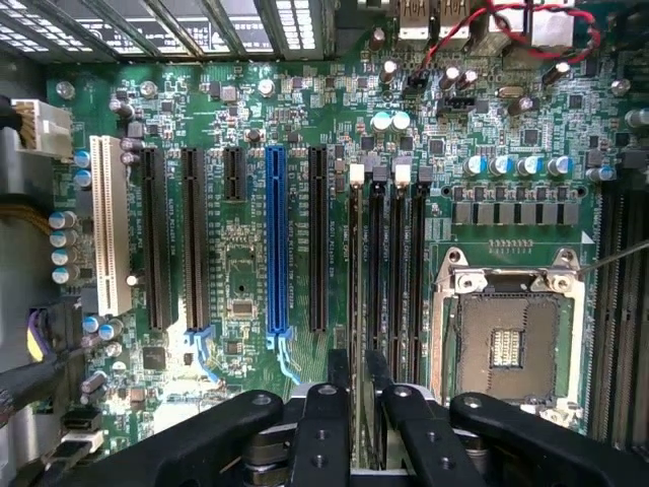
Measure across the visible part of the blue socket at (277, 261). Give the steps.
Physical size ≈ 9.1 cm
Edge pixels: (276, 145), (278, 336)
Size in pixels = √((278 − 276)² + (336 − 145)²) = 191 px
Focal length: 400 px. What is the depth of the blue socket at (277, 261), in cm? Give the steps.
Depth = focal length × physical size ÷ size in pixels = 400 × 9.1 ÷ 191 = 19.1 cm
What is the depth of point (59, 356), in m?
0.161
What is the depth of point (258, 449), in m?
0.094
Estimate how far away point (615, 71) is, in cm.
18.9
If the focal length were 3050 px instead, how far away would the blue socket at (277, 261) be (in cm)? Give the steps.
Depth = focal length × physical size ÷ size in pixels = 3050 × 9.1 ÷ 191 = 145.3 cm
